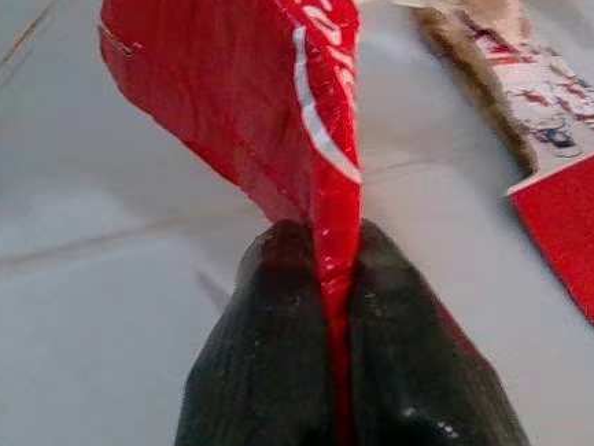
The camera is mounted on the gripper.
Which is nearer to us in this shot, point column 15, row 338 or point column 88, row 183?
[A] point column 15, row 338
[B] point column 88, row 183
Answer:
A
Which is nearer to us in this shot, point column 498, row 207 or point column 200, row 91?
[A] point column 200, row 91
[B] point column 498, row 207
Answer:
A
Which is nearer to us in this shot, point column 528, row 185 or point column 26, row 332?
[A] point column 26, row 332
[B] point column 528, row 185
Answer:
A
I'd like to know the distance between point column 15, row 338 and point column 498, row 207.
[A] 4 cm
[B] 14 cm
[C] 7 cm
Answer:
B
